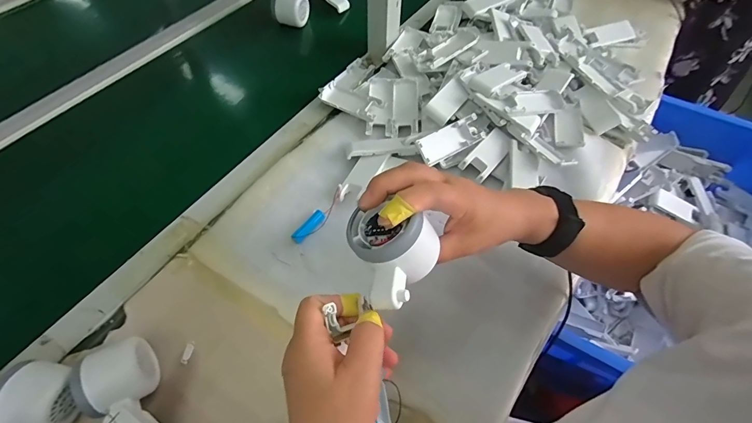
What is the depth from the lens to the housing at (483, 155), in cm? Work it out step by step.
Opposite edges: (501, 131), (462, 170)
Real size across the line of sight ≈ 7.9 cm
Apparent size = sqrt((501 - 462)^2 + (170 - 131)^2) = 55 px
Focal length ≈ 380 px
Depth = focal length * real size / apparent size = 380 * 7.9 / 55 = 54.6 cm
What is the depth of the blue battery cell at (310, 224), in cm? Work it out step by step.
Opposite edges: (324, 212), (295, 242)
Real size across the line of sight ≈ 5.4 cm
Apparent size = sqrt((324 - 295)^2 + (242 - 212)^2) = 42 px
Depth = focal length * real size / apparent size = 380 * 5.4 / 42 = 48.9 cm
